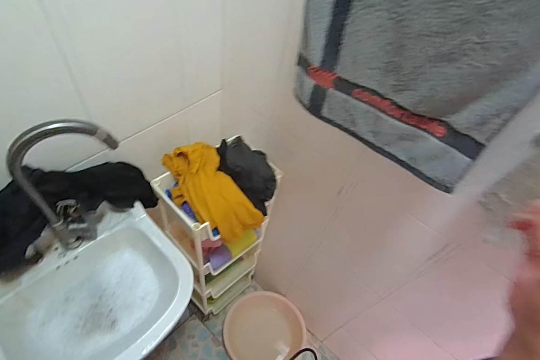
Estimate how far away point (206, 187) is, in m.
0.746
